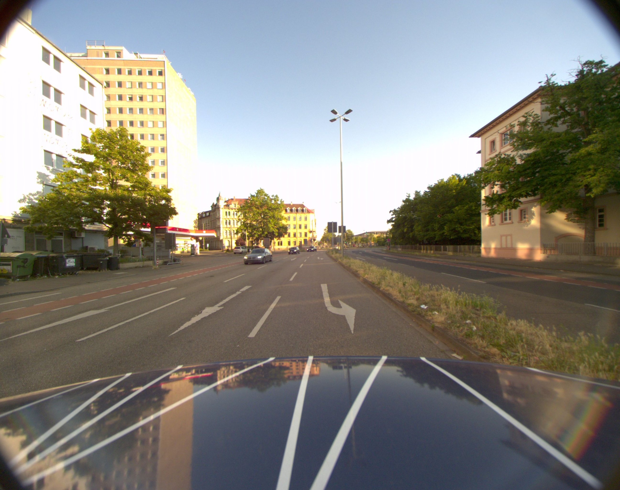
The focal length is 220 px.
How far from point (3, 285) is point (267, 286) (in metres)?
12.5

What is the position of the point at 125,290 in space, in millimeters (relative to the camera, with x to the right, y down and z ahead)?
(-8038, 1860, 9424)

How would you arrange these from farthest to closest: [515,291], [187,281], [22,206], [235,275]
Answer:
[22,206]
[235,275]
[187,281]
[515,291]

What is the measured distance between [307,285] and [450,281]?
6.17 m

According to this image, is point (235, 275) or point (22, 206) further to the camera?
point (22, 206)

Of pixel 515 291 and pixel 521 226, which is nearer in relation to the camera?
pixel 515 291

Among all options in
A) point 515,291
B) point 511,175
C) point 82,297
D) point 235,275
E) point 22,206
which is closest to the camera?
point 515,291

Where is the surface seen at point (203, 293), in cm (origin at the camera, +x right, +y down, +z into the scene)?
(-398, 171, 804)

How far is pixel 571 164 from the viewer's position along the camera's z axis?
43.5 ft

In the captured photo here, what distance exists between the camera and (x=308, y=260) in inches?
929

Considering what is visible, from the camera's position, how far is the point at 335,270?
45.6 ft

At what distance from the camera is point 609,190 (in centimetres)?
1299

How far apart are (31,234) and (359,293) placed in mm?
21020

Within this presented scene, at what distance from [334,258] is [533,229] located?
1620cm

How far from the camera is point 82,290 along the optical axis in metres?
10.0

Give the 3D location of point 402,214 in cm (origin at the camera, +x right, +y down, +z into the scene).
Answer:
(1786, -653, 4250)

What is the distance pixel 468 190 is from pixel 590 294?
2743 centimetres

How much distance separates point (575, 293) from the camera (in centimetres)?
700

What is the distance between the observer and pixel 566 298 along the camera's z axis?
645 cm

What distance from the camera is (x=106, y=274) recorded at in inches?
589

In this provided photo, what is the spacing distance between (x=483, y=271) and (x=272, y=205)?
47.3m

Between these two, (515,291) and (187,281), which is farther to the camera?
(187,281)

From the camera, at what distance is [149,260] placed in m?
22.7
